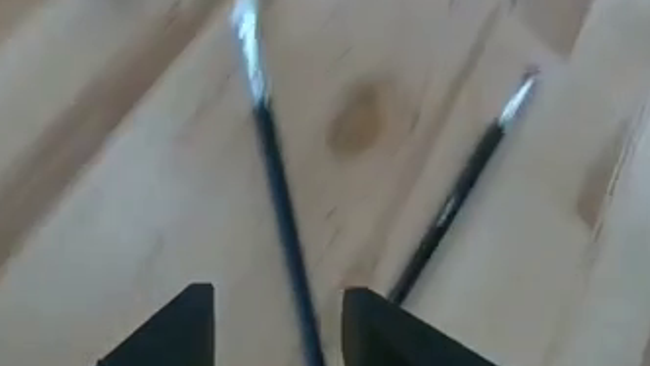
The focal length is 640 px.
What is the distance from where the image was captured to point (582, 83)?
12.01 inches

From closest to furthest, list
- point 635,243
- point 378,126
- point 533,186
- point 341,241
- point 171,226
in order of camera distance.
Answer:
point 171,226 < point 341,241 < point 378,126 < point 533,186 < point 635,243

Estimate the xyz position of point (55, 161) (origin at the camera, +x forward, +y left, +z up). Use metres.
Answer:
(0.180, 0.080, 0.007)

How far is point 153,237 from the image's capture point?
189 millimetres

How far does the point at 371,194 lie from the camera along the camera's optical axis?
23.4 centimetres

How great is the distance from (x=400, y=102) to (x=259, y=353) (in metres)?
0.111

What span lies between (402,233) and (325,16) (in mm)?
86

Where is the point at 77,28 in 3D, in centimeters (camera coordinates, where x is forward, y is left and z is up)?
(19.4, 7.9, 4.9)

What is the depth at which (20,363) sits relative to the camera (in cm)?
16.2

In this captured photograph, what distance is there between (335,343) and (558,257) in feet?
0.361

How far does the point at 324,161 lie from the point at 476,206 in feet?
0.221

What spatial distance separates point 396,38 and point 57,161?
0.463ft

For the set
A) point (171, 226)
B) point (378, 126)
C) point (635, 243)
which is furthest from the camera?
point (635, 243)

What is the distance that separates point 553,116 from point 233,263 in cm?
16.3

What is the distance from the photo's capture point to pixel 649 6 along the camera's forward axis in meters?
0.344

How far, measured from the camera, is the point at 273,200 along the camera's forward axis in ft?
0.700

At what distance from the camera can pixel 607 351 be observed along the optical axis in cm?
27.1

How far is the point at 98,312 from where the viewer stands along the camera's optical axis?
17.6 cm

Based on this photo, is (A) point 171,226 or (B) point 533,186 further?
(B) point 533,186

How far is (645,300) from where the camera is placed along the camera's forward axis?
28.9 centimetres

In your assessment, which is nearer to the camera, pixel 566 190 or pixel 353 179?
pixel 353 179

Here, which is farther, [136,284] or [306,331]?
[306,331]

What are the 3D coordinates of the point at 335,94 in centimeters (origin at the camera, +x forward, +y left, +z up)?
(23.7, -0.3, 3.2)
